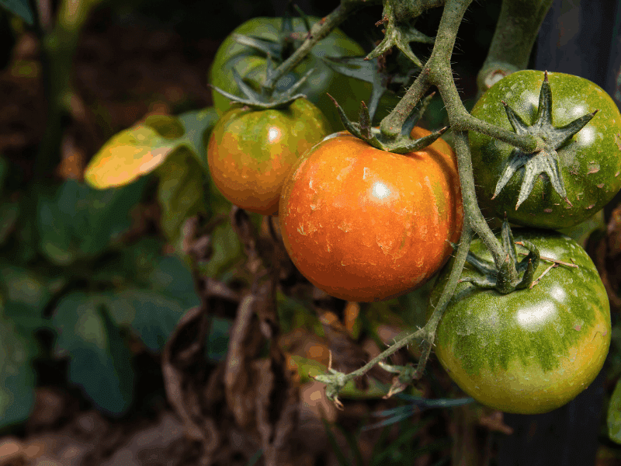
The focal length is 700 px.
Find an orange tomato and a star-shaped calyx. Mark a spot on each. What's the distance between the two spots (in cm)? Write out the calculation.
Orange tomato: at (370, 216), depth ≈ 22.6 cm
Star-shaped calyx: at (542, 155), depth ≈ 21.8 cm
Difference in the image plane ≈ 5.6 cm
Depth difference = 22.6 - 21.8 = 0.8 cm
Straight-line distance = √(difference in the image plane² + depth difference²) = √(5.6² + 0.8²) = 5.7 cm
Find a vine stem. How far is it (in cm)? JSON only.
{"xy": [428, 326], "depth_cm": 23.1}
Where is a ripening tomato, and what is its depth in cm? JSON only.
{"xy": [527, 331], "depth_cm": 22.5}
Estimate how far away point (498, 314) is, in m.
0.228
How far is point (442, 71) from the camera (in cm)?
23.0
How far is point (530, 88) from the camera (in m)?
0.235
